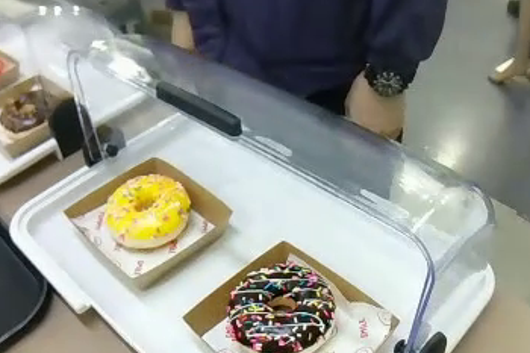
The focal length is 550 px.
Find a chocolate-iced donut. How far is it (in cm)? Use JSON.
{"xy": [283, 305], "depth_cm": 46.2}
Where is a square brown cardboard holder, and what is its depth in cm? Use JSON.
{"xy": [205, 203], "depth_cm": 58.8}
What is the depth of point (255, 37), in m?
0.761
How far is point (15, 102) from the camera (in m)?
0.759
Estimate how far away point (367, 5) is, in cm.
70.4
